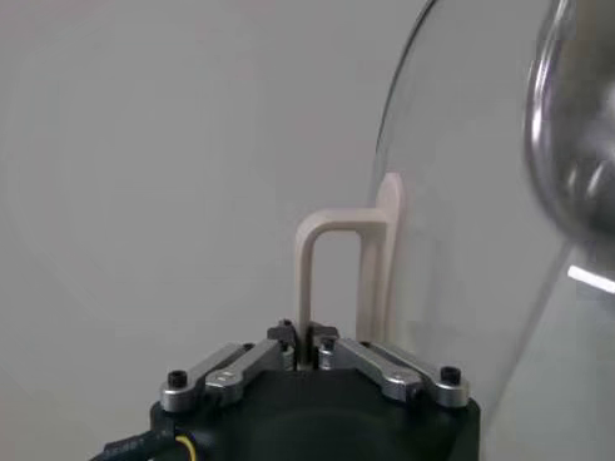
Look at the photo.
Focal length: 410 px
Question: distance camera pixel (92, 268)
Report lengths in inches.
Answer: 21.4 inches

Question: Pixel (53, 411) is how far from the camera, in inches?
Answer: 24.0 inches

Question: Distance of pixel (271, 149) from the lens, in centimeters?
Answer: 50.7 centimeters

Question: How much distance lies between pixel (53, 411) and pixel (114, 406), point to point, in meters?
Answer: 0.099 meters

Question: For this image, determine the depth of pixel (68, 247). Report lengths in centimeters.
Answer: 53.1 centimeters

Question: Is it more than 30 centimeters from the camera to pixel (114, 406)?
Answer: yes

